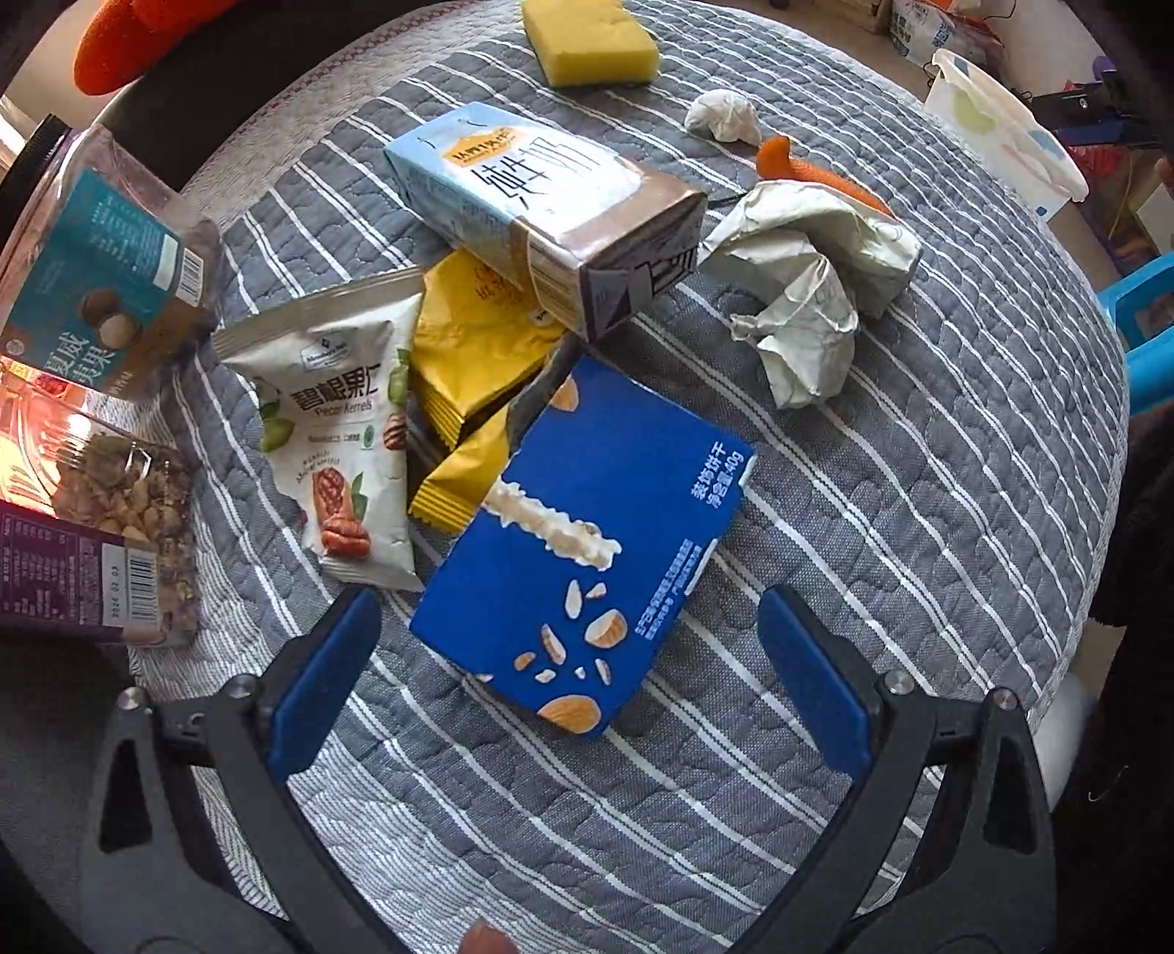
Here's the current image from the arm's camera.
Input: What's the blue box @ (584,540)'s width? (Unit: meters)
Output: Roughly 0.056 m.
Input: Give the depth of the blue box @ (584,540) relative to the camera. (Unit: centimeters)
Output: Approximately 11.1 cm.
